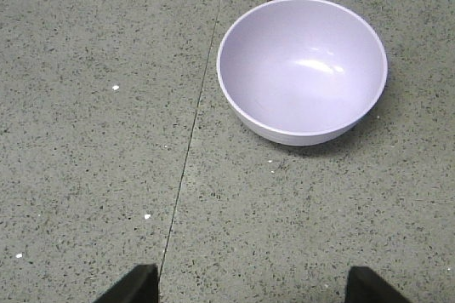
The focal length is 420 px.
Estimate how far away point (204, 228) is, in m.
0.34
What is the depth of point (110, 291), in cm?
9.8
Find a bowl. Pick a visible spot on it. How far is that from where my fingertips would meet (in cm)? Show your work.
Where the fingertips would meet: at (255, 296), depth ≈ 12.0 cm
Bowl: at (303, 63), depth ≈ 38.0 cm
Ahead = object depth − fingertip depth = 38.0 − 12.0 = 26.0 cm
Right of the fingertips ≈ 4.3 cm
Down from the fingertips ≈ -14.4 cm
Total distance = √(ahead² + right² + down²) = √(26.0² + 4.3² + (-14.4)²) = 30.0 cm
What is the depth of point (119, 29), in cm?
42.0
